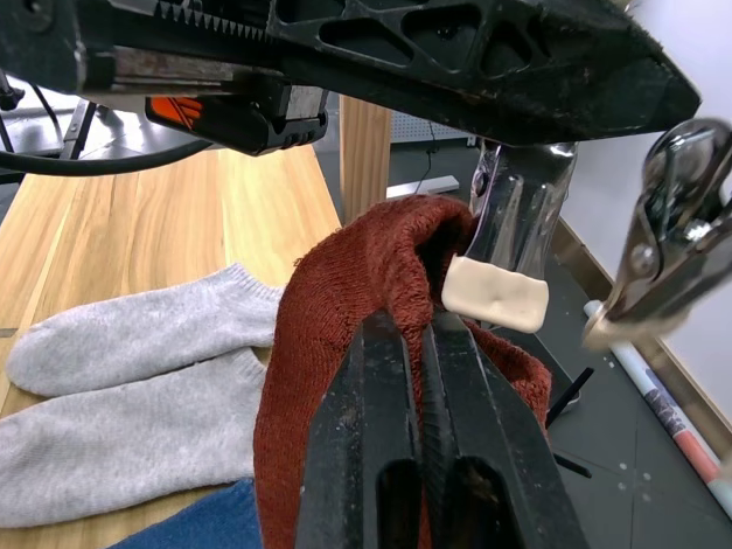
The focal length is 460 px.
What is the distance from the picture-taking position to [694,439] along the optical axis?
2.970 ft

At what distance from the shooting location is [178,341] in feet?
1.053

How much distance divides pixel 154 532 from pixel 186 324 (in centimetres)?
14.1

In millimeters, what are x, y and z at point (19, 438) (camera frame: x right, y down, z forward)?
(-201, 95, 263)

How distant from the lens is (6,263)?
39.0 cm

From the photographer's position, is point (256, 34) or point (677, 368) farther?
point (677, 368)

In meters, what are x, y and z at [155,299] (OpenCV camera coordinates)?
(-0.163, 0.019, 0.353)

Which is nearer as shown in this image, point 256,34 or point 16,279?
point 256,34

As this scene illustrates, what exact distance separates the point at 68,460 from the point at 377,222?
25.5cm

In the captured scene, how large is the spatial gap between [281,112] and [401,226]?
1.58 inches

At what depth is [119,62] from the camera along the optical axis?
2.62 inches

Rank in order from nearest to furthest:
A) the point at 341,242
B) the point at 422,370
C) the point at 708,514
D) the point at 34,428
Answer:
the point at 422,370, the point at 341,242, the point at 34,428, the point at 708,514

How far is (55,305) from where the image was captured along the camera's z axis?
1.185 feet

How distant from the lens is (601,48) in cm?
7.2

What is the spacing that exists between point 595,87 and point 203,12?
0.218ft

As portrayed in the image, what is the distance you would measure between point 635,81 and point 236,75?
0.071 meters

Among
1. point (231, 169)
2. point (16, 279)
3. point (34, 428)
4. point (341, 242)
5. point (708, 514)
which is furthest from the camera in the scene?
point (708, 514)

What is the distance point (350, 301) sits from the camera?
10.8 cm

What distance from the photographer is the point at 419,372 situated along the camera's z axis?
0.257 feet

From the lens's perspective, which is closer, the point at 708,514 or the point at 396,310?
the point at 396,310

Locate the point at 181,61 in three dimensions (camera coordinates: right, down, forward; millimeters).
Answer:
(-30, -35, 74)

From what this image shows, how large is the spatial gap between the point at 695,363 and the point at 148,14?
3.821ft

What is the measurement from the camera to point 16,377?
0.971 feet
